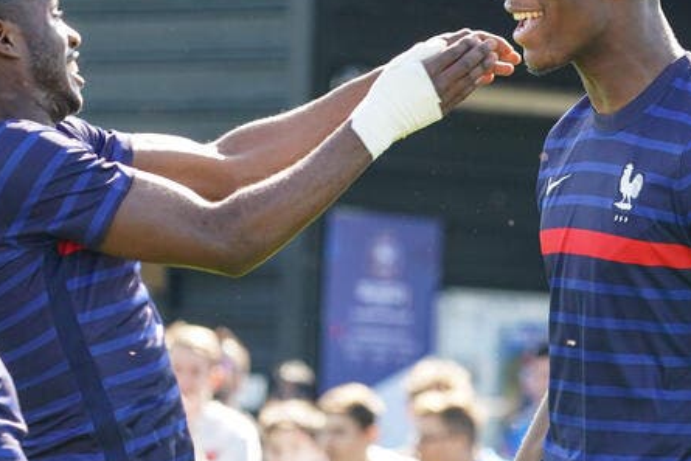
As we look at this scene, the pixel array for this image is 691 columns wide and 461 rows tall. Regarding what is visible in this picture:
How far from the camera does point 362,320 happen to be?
62.5 ft

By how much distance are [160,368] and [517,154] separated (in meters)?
16.2

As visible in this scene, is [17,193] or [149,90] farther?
[149,90]

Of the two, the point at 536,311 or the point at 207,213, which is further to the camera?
the point at 536,311

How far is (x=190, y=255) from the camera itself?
6.68 metres

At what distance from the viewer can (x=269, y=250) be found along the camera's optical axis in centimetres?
678

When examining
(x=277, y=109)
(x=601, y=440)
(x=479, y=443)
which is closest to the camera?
(x=601, y=440)

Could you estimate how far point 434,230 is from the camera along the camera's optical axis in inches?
780

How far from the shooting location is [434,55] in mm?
7172

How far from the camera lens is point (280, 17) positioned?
63.3 feet

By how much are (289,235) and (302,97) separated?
12148 mm

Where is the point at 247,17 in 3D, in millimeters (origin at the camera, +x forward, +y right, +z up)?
(19508, -542, 1179)

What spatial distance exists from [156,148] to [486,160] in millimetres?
15185

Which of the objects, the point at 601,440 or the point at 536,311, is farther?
the point at 536,311

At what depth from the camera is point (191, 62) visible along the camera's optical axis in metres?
19.9

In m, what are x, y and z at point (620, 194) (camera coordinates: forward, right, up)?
(6.48, 0.51, 0.07)

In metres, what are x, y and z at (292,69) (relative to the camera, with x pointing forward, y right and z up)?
(19.13, -0.29, 0.88)

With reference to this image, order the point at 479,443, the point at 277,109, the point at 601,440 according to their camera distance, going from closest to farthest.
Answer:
the point at 601,440, the point at 479,443, the point at 277,109

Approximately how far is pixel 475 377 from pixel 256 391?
2.24 metres

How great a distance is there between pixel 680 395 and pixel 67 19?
1422 centimetres

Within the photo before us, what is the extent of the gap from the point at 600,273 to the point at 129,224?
2.91ft

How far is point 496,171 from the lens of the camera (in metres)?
22.8

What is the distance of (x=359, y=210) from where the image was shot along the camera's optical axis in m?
20.8
